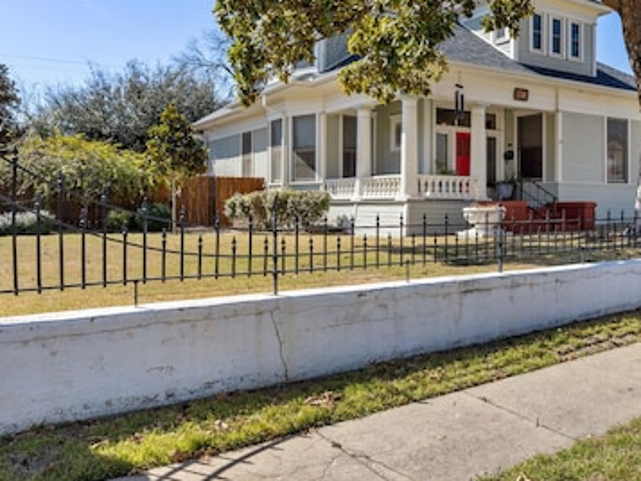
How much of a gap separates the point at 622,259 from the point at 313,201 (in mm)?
9886

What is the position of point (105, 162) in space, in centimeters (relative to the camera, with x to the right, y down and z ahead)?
(-657, -249, 1986)

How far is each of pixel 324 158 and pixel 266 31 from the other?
25.2ft

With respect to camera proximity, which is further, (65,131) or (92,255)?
(65,131)

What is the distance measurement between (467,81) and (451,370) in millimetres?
12305

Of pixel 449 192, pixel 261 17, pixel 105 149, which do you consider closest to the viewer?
pixel 261 17

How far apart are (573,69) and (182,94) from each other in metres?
26.9

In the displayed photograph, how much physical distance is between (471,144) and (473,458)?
45.7 feet

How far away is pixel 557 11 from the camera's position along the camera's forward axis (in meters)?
17.9

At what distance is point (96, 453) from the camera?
12.7ft

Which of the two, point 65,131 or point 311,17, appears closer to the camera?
point 311,17

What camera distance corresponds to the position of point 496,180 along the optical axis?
18.9 m

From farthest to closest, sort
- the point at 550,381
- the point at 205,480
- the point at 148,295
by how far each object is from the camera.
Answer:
the point at 148,295
the point at 550,381
the point at 205,480

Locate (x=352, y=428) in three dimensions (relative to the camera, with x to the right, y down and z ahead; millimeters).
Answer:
(235, 1250, 4108)

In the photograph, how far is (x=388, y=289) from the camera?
531cm

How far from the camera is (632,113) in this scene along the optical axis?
18872 mm

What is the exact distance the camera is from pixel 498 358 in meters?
5.34

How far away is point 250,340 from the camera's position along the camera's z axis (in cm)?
479

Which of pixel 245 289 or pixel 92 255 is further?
pixel 92 255

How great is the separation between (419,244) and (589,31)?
12608 millimetres

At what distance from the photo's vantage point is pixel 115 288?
7.31 meters

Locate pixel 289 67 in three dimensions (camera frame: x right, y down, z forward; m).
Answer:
(-0.60, -3.60, 12.41)

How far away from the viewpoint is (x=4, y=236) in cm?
1750
